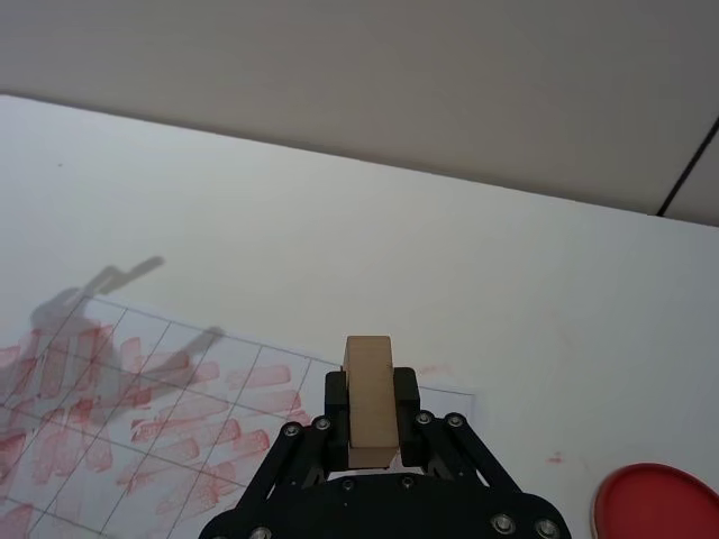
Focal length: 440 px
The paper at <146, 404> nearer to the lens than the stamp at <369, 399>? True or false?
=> False.
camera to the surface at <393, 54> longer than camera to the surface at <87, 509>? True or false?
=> True.
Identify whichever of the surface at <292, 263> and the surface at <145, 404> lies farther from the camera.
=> The surface at <292, 263>.
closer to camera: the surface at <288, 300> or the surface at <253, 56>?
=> The surface at <288, 300>.
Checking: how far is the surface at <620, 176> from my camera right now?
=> 13 inches.
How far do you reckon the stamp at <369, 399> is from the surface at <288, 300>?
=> 6 inches.
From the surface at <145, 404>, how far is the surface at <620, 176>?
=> 14 inches.
